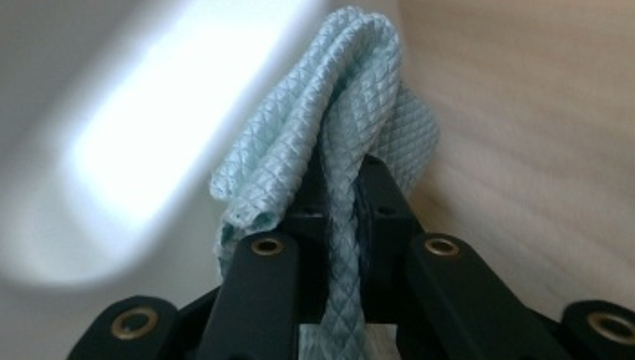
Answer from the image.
relative depth point (x=561, y=246) wrt point (x=290, y=348) (m): 0.076
point (x=541, y=147) distance from lens (m): 0.144
more distant of point (x=435, y=28) / point (x=297, y=237): point (x=435, y=28)
